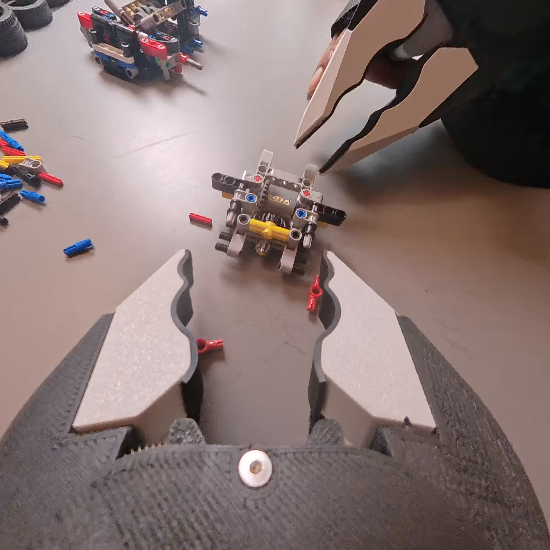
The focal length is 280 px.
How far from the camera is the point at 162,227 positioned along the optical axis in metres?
0.18

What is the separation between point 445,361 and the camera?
7.9 centimetres

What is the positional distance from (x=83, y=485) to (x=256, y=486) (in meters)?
0.03

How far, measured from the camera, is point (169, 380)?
6.8cm

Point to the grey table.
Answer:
(141, 147)

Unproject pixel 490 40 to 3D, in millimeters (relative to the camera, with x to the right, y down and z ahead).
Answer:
(120, -132, 167)

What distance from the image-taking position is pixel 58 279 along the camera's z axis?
0.15 m

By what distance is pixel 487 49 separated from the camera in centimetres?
16.9

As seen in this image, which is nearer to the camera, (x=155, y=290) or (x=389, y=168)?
(x=155, y=290)

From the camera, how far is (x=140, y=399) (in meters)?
0.06

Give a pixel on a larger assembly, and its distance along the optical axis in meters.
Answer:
(148, 21), 0.228 meters

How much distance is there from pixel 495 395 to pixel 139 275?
0.721ft

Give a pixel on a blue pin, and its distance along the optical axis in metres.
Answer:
[78,247], 0.160 metres

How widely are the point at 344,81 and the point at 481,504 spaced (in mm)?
196

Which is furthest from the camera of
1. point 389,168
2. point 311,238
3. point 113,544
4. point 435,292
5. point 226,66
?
point 226,66

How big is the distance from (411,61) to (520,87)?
0.387 feet

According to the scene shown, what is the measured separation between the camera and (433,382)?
73mm

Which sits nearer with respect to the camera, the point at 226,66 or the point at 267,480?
the point at 267,480

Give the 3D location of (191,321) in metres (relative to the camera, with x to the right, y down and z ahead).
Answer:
(-0.049, 0.027, 0.157)

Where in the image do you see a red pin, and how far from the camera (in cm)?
(200,218), 18.5 cm

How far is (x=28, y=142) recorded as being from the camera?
0.20m
